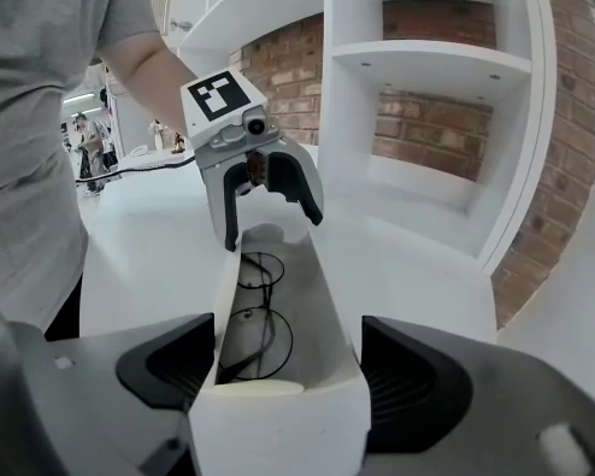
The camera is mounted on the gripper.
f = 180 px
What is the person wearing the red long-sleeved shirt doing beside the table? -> The shirt is grey and short-sleeved.
Which of the white table @ (423, 256) and the surface at (367, 168) is at the greater distance from the camera? -> The surface at (367, 168)
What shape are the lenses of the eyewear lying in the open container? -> Round
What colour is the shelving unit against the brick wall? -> The shelving unit is white.
Quick check: how far is the white table @ (423, 256) from the surface at (282, 231)? -> Approximately 19.2 centimetres
